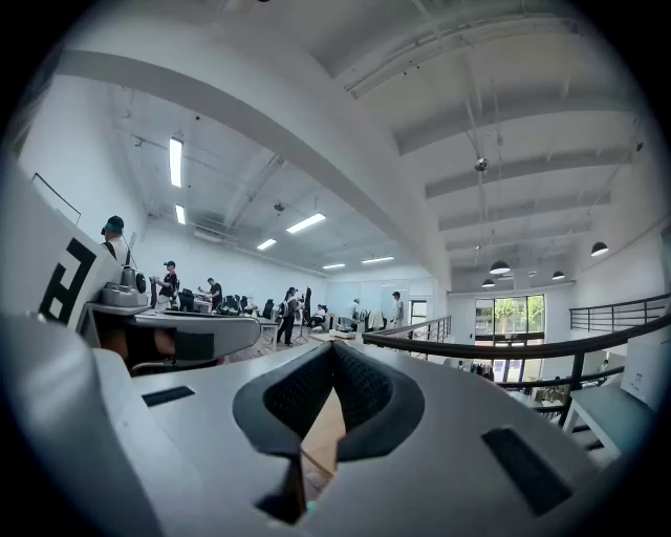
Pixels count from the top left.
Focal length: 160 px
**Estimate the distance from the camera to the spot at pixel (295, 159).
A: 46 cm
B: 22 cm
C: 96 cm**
C: 96 cm

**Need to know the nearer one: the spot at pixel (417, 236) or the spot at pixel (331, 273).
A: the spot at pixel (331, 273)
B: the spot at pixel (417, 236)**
B: the spot at pixel (417, 236)

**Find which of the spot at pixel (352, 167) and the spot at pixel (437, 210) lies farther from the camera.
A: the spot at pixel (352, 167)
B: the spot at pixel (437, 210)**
B: the spot at pixel (437, 210)

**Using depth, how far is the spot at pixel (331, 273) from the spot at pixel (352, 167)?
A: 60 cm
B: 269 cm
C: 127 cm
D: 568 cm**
D: 568 cm

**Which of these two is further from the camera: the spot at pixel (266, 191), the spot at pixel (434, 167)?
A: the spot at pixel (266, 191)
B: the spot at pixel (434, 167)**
A: the spot at pixel (266, 191)

